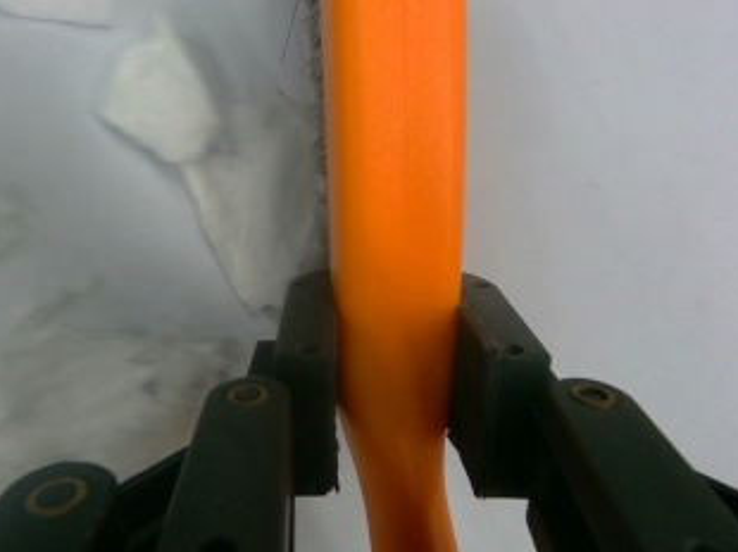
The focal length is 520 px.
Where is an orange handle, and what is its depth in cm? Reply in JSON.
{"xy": [393, 41], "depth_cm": 7.9}
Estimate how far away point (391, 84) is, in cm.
8.0
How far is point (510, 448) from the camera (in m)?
0.077
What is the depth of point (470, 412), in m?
0.083
